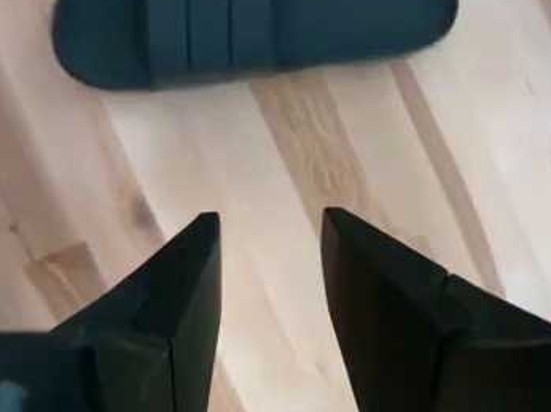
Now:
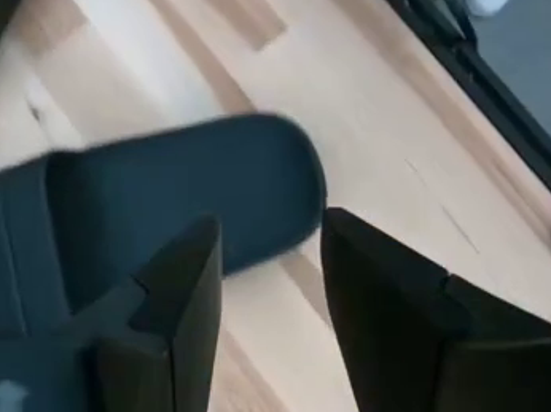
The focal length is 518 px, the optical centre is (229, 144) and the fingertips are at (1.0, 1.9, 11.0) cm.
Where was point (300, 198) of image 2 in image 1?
[434, 19]
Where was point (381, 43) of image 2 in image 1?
out of view
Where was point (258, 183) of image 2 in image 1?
out of view
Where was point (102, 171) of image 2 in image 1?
out of view
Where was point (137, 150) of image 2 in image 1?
out of view
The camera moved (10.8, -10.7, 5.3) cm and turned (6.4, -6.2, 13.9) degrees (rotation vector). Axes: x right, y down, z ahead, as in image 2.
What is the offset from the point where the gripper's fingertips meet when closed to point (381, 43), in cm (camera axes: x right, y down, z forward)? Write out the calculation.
Same point in image 1: out of view, so can't triangulate
Depth by eye ≈ 30.5 cm
Right of the camera = (x - centre x) * depth / focal length = (381 - 229) * 30.5 / 518 = 8.9 cm
Down from the camera = (y - centre y) * depth / focal length = (43 - 144) * 30.5 / 518 = -5.9 cm
From the fingertips = (right, down, depth) - fingertips = (8.9, -5.9, 30.5) - (1.0, 1.9, 11.0) = (7.9, -7.8, 19.5) cm
If I closed now, would that point be between the fingertips? no
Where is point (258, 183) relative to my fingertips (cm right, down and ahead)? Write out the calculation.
Same point in image 1: out of view, so can't triangulate
Depth by eye ≈ 26.6 cm
Right of the camera = (x - centre x) * depth / focal length = (258 - 229) * 26.6 / 518 = 1.5 cm
Down from the camera = (y - centre y) * depth / focal length = (183 - 144) * 26.6 / 518 = 2.0 cm
From the fingertips = (right, down, depth) - fingertips = (1.5, 2.0, 26.6) - (1.0, 1.9, 11.0) = (0.5, 0.1, 15.6) cm
If I closed now, would that point be between the fingertips? no
